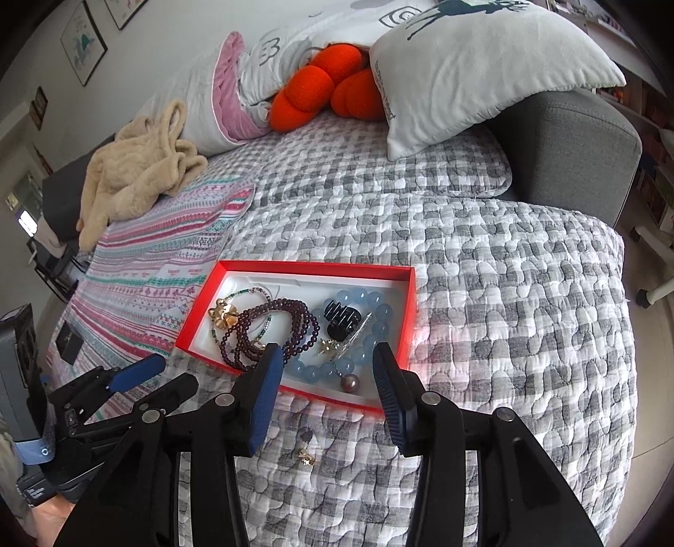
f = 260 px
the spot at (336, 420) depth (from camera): 17.2 centimeters
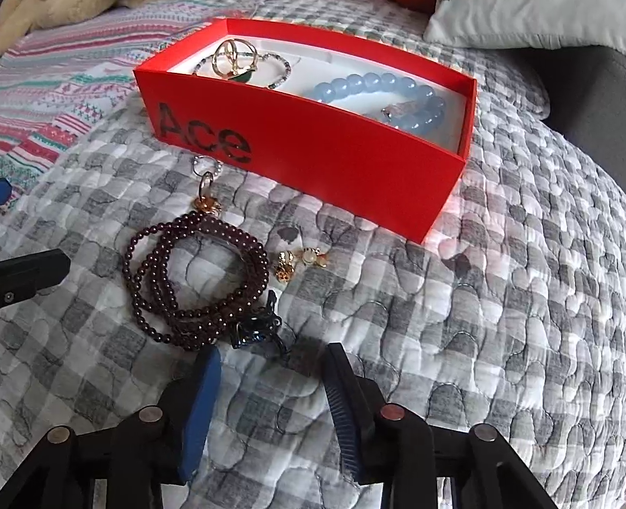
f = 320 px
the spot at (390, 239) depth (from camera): 15.5 centimeters
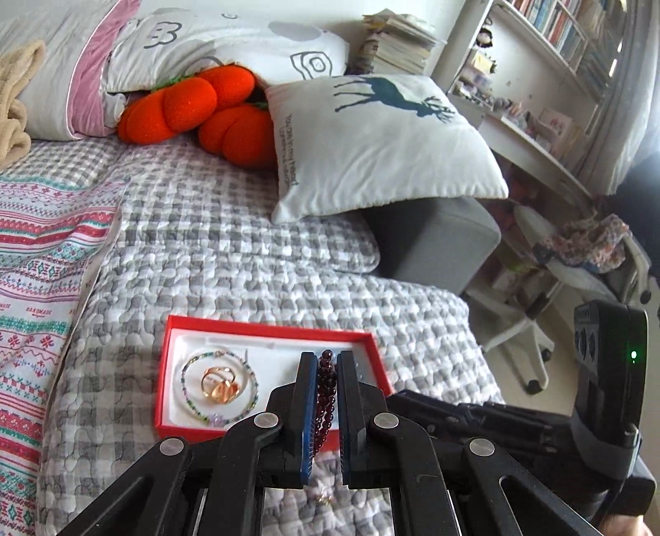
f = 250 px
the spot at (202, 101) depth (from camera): 52.2 centimeters
